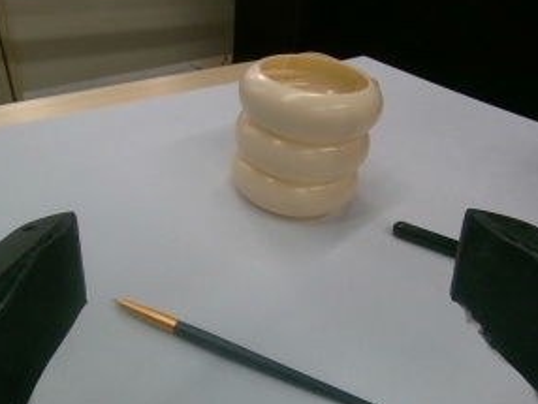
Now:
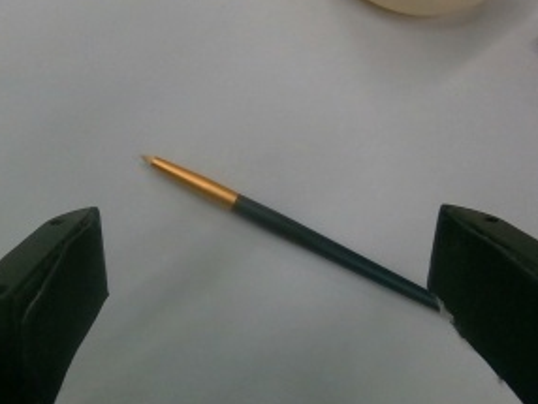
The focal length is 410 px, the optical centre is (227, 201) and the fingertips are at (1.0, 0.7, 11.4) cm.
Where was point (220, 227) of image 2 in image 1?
[167, 346]
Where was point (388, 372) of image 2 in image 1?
out of view
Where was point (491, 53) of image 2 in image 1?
[356, 236]
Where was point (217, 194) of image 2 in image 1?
[161, 320]
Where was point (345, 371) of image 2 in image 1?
out of view
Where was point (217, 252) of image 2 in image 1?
[167, 365]
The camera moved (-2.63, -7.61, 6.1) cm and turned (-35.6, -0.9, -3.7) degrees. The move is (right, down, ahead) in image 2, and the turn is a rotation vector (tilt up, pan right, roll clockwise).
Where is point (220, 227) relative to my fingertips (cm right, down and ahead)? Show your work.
Same point in image 1: (167, 346)
Lens distortion: small
Corrected for the turn = (167, 346) rotated by (35.6, 0.9, 3.7) degrees = (174, 79)
Shift in y = 79 - 227 = -148 px
Pixels from centre = 79 - 201 = -122 px
Depth = (focal length · move down - pixels from centre · move ahead) / shift = (410 · (-7.61) - (-122) · 6.1) / (-148) = (-3120.1 - (-744.2)) / (-148) = -2375.9 / (-148) = 16.1 cm
Right of the camera = (x - centre x) · depth / focal length = (220 - 227) · 16.1 / 410 = -0.3 cm
Down from the camera = (y - centre y) · depth / focal length = (227 - 201) · 16.1 / 410 = 1.0 cm
Offset = (right, down, depth) - fingertips = (-0.3, 1.0, 16.1) - (1.0, 0.7, 11.4) = (-1.3, 0.3, 4.7) cm
If I closed now, would that point be between the fingertips? no
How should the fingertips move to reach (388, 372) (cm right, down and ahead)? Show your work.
Same point in image 1: out of view, so can't triangulate
Estimated depth ≈ 15.1 cm
Right of the camera = (x - centre x) · depth / focal length = (388 - 227) · 15.1 / 410 = 5.9 cm
Down from the camera = (y - centre y) · depth / focal length = (372 - 201) · 15.1 / 410 = 6.3 cm
Offset = (right, down, depth) - fingertips = (5.9, 6.3, 15.1) - (1.0, 0.7, 11.4) = (4.9, 5.6, 3.7) cm
If I closed now, would that point be between the fingertips? no
